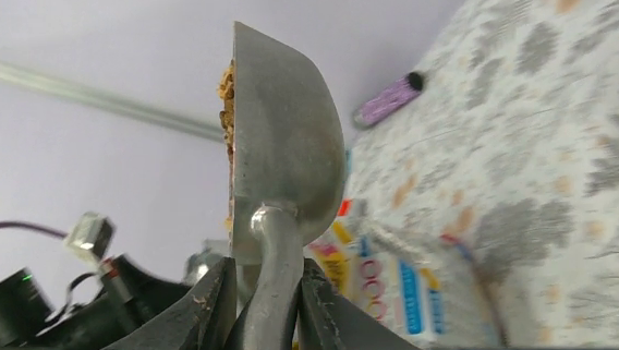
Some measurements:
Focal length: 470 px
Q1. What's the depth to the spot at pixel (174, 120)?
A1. 1.057 meters

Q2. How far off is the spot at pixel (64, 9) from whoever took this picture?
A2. 0.837 meters

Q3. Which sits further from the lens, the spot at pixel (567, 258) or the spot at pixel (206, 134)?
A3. The spot at pixel (206, 134)

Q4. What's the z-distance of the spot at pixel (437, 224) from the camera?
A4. 0.619 meters

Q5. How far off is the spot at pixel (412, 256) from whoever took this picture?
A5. 0.424 meters

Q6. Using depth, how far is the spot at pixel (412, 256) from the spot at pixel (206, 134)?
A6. 0.747 meters

